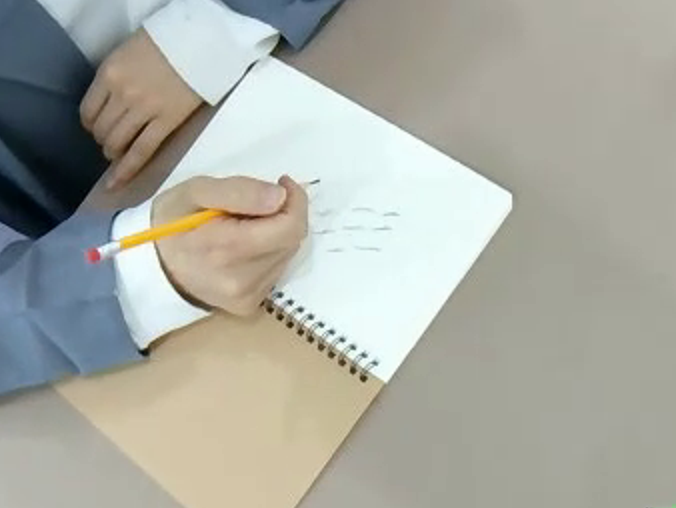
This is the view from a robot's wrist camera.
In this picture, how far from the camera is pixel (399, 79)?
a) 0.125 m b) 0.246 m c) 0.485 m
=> c) 0.485 m
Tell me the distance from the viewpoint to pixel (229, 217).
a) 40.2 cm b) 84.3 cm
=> a) 40.2 cm
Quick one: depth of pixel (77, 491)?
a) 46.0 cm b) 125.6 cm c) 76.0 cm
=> a) 46.0 cm
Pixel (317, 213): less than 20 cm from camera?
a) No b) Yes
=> a) No
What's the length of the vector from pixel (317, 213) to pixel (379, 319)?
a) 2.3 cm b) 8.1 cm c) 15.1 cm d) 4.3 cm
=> b) 8.1 cm
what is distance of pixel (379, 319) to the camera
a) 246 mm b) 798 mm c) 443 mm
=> c) 443 mm
